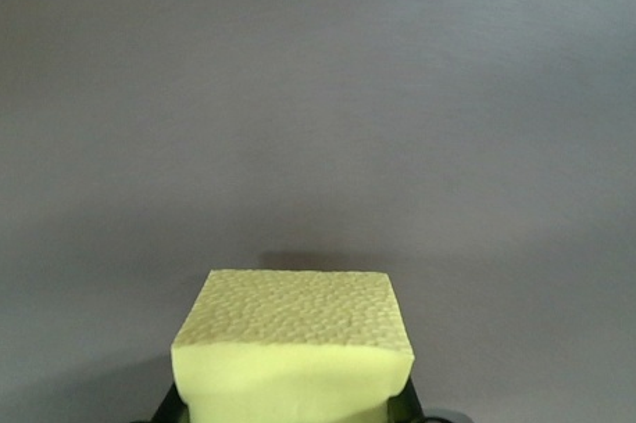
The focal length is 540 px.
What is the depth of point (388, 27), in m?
0.196
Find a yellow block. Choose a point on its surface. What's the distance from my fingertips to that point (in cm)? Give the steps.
Where the fingertips would meet: pixel (295, 382), depth: about 16.4 cm
Yellow block: pixel (292, 361), depth: about 12.4 cm
Ahead = object depth - fingertip depth = 12.4 - 16.4 = -4.0 cm
Right of the fingertips: about 0.2 cm
Down from the fingertips: about -1.9 cm
Total distance = sqrt(ahead^2 + right^2 + down^2) = sqrt((-4.0)^2 + 0.2^2 + (-1.9)^2) = 4.4 cm
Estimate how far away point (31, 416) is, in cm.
21.7
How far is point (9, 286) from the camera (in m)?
0.210
